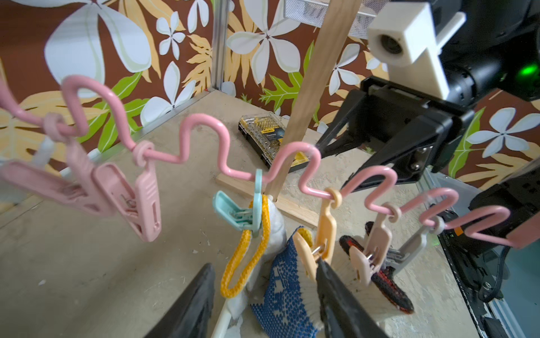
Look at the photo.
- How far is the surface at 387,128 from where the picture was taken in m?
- 0.193 meters.
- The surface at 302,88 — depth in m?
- 0.226 meters.
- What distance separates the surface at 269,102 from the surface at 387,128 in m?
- 0.569 meters.
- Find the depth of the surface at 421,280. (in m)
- 0.350 meters.
